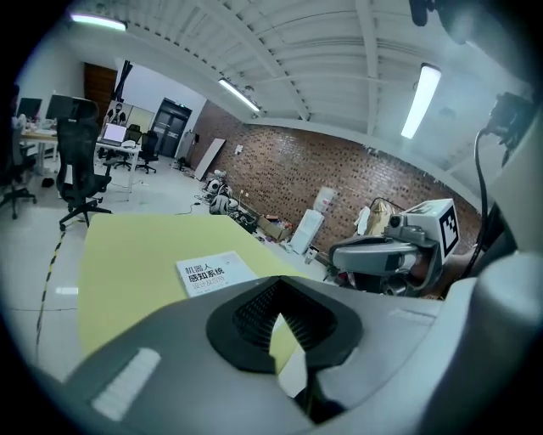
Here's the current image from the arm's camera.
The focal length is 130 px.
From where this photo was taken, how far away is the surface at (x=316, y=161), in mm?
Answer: It's 2527 mm away.
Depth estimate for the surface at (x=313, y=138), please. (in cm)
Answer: Around 255.9 cm.
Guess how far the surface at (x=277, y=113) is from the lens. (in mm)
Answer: I'd estimate 3094 mm.
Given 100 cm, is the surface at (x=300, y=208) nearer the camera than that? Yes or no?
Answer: No
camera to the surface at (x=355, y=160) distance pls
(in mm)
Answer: 2120 mm or so.
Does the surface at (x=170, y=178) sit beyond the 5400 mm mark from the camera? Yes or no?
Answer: No
